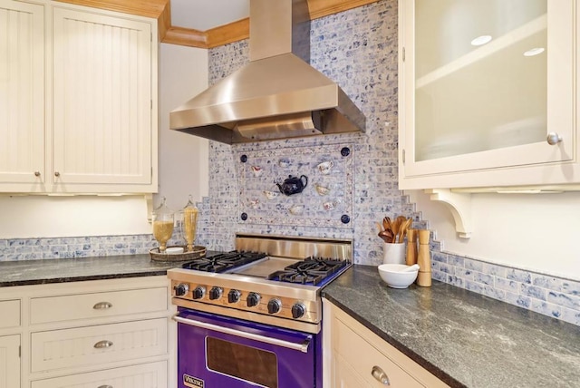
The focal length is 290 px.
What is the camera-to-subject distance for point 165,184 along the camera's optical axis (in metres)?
2.17

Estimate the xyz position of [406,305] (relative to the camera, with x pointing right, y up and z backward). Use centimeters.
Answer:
(43, -41, -109)

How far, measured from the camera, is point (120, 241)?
81.5 inches

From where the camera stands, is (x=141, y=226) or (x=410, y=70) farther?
(x=141, y=226)

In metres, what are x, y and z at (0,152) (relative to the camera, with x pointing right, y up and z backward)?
(-1.61, 0.23, -1.63)

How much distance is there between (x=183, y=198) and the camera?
7.30ft

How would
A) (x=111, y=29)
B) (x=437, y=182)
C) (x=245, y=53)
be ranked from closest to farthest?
(x=437, y=182) < (x=111, y=29) < (x=245, y=53)

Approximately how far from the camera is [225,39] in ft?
7.20

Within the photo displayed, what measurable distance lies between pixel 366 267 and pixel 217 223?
1.16 metres

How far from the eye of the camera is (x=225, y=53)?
222 cm

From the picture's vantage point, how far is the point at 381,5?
1742 millimetres

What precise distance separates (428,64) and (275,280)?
1159 mm

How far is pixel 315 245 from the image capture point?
1.89 meters

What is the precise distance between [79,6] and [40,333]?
1841mm

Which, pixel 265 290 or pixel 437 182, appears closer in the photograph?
pixel 437 182

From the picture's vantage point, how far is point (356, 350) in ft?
3.51

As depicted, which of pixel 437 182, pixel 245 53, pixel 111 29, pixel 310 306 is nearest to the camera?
pixel 437 182

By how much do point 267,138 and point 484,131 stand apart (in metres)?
1.37

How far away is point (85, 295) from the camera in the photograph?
1528mm

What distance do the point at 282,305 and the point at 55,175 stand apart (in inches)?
60.0

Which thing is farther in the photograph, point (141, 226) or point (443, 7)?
point (141, 226)

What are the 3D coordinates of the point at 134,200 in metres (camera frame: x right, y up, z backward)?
(-1.12, -0.05, -2.12)

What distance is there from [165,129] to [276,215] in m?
1.06
